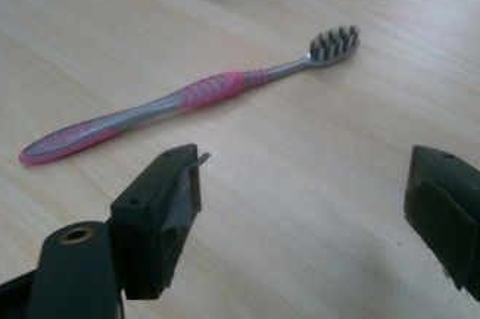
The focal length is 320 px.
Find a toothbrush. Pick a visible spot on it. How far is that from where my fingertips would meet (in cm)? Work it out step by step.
Where the fingertips would meet: pixel (298, 161), depth ≈ 11.2 cm
Toothbrush: pixel (184, 102), depth ≈ 16.5 cm
Forward = object depth − fingertip depth = 16.5 − 11.2 = 5.3 cm
Right of the fingertips ≈ -5.4 cm
Down from the fingertips ≈ -2.7 cm
Total distance = √(forward² + right² + down²) = √(5.3² + (-5.4)² + (-2.7)²) = 8.0 cm
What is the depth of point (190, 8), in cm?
21.9
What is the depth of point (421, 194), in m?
0.09
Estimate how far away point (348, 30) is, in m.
0.18
